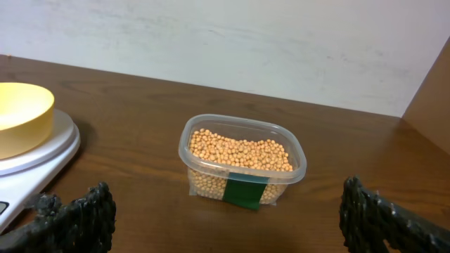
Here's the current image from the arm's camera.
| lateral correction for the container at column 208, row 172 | left |
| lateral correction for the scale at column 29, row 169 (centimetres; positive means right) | -22.8 |
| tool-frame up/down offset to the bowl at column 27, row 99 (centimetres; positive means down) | 2.4 |
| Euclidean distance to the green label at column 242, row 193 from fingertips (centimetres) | 19.2 |
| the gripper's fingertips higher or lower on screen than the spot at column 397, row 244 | higher |
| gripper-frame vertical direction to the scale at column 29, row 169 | down |
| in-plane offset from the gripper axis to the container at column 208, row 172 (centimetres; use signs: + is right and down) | [-1.7, 8.1] |
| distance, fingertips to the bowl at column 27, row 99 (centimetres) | 34.6 |
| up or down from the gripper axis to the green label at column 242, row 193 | down |
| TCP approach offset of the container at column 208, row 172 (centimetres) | 13.5 |
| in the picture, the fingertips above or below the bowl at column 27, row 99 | below |
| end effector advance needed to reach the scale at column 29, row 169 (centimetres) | 14.6 |
